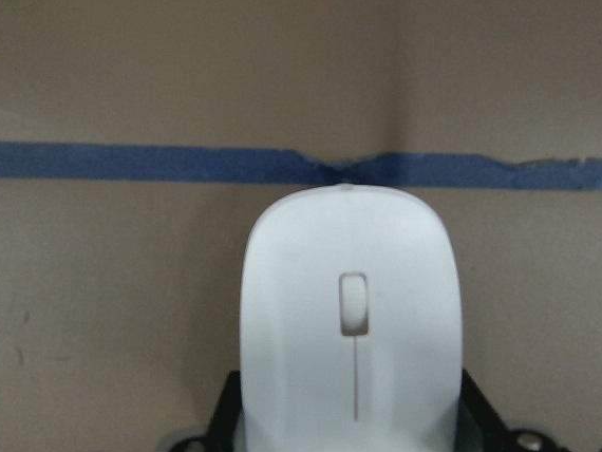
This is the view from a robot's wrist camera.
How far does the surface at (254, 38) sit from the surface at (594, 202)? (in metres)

About 0.112 m

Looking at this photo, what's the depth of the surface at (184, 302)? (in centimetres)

About 15.2 cm

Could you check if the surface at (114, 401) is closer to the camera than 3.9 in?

No

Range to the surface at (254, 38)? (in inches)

About 5.2 in

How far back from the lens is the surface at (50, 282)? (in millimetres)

About 148 mm

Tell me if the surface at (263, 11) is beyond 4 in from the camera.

Yes

